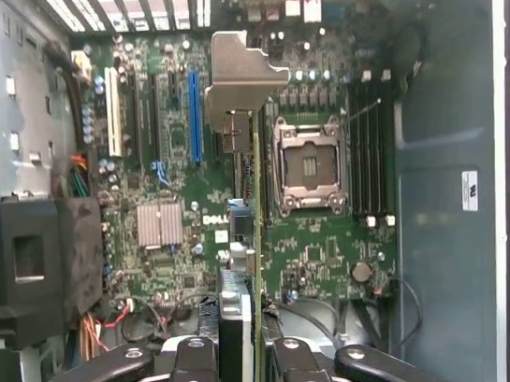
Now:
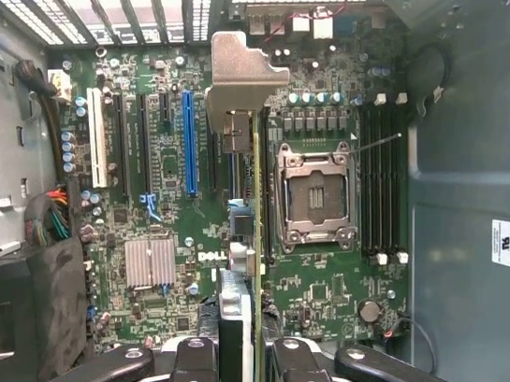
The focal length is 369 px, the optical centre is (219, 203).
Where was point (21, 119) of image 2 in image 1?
[48, 90]
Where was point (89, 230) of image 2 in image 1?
[105, 195]
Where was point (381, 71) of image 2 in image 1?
[367, 52]
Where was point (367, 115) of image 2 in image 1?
[355, 91]
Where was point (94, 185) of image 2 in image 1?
[111, 153]
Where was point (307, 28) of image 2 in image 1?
[298, 13]
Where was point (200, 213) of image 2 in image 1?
[205, 181]
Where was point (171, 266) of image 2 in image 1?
[179, 228]
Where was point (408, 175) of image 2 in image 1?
[394, 146]
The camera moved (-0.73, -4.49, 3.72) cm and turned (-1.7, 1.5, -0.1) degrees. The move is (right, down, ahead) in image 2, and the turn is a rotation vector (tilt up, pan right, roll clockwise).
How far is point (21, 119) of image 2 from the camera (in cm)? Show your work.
Match in image 1: (48, 90)
Lens distortion: small
Corrected for the turn = (48, 90) rotated by (1.7, -1.5, 0.1) degrees = (35, 76)
Disparity in y = 76 - 119 = -43 px
Pixels from centre = 76 - 203 = -127 px
Depth = (focal length * move down - pixels from centre * move ahead) / disparity = (369 * (-4.49) - (-127) * 3.72) / (-43) = (-1656.81 - (-472.44)) / (-43) = -1184.37 / (-43) = 27.5 cm
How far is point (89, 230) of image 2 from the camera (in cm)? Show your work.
Match in image 1: (105, 195)
Lens distortion: small
Corrected for the turn = (105, 195) rotated by (1.7, -1.5, 0.1) degrees = (94, 184)
Disparity in y = 184 - 230 = -46 px
Pixels from centre = 184 - 203 = -19 px
Depth = (focal length * move down - pixels from centre * move ahead) / disparity = (369 * (-4.49) - (-19) * 3.72) / (-46) = (-1656.81 - (-70.68)) / (-46) = -1586.13 / (-46) = 34.5 cm
